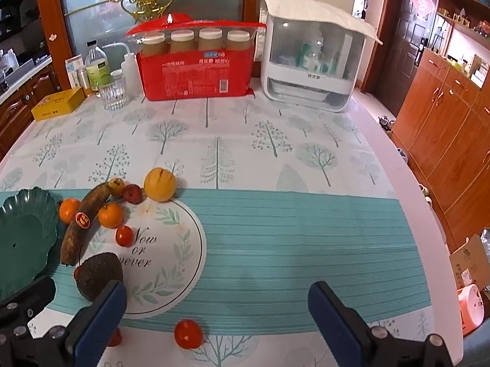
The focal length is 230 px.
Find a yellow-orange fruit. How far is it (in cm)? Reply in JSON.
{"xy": [160, 184], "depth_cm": 33.5}
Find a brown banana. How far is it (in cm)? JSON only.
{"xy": [83, 221], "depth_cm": 31.0}
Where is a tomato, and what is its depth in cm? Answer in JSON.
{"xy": [187, 333], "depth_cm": 23.5}
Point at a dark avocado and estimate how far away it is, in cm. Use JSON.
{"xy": [99, 276], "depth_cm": 24.6}
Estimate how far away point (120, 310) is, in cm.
10.6
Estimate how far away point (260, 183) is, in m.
0.395
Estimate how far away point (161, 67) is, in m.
0.468
